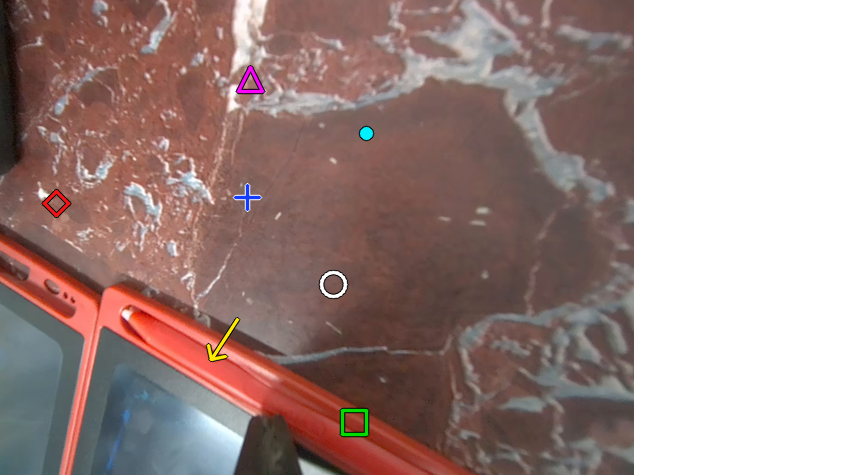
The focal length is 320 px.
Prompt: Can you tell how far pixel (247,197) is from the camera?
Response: 10 centimetres

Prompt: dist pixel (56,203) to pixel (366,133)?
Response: 12 centimetres

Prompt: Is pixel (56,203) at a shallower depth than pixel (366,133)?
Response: no

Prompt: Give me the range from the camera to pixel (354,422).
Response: 9 centimetres

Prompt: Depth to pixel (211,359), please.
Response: 10 centimetres

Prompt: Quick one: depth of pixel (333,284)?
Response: 9 centimetres

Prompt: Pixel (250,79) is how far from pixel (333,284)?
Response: 6 centimetres

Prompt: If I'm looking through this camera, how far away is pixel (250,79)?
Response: 9 centimetres

